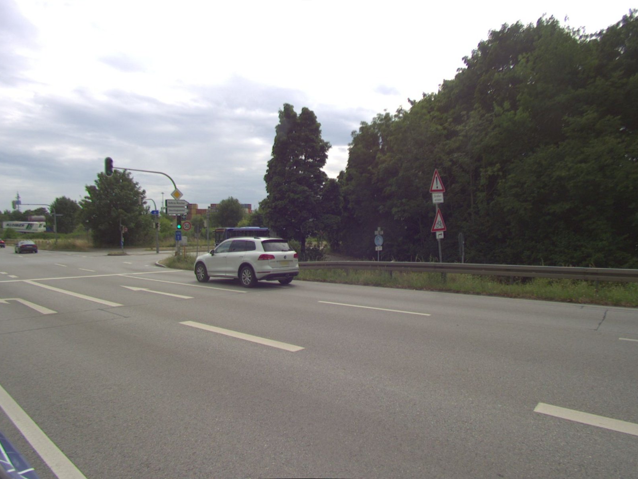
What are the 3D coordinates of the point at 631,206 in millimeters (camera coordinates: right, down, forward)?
(16368, -1656, 21261)

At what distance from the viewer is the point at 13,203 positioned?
160 feet

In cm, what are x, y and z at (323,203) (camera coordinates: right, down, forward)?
(31, -246, 2816)

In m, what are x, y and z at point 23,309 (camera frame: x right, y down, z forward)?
(-6.87, 1.59, 9.08)

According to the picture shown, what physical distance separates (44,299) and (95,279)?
23.1ft

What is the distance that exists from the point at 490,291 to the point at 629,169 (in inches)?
434

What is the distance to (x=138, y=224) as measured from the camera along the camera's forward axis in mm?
53811

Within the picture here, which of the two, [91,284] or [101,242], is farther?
[101,242]

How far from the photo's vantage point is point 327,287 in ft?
45.0

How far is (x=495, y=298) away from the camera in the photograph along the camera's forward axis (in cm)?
1045

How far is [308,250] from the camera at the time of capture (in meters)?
12.5

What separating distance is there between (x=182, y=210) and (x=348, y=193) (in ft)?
38.4

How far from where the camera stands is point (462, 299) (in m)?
10.6

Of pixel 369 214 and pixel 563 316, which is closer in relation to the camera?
pixel 563 316

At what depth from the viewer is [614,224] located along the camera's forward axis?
63.3 ft

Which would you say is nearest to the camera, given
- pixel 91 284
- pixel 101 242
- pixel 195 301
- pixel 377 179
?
pixel 195 301

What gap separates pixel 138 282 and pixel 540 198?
62.3 feet

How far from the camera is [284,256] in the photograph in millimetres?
12188

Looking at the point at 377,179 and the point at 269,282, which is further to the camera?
the point at 377,179

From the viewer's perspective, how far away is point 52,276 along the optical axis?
1916cm

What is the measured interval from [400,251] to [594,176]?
1357 centimetres

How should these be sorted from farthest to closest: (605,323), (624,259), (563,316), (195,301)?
(624,259) > (195,301) > (563,316) > (605,323)

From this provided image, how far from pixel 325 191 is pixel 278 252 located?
15.9 m
